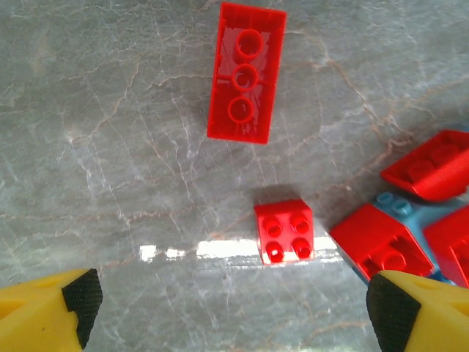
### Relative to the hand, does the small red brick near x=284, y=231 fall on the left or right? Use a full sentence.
From the hand's current position, the small red brick near x=284, y=231 is to the right.

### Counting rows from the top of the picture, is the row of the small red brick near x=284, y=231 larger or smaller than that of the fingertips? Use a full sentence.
The row number is smaller for the small red brick near x=284, y=231.

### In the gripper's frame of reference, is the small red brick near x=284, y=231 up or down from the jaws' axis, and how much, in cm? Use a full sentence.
The gripper's vertical error to the small red brick near x=284, y=231, expressed in its own frame, is 2.9 cm down.

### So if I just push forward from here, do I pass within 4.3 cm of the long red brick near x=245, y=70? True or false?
False.

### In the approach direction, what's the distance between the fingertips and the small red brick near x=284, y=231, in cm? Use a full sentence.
Projected onto the approach axis, the distance from the fingertips to the small red brick near x=284, y=231 comes to 6.7 cm.

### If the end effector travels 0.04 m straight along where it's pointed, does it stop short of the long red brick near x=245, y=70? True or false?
True.

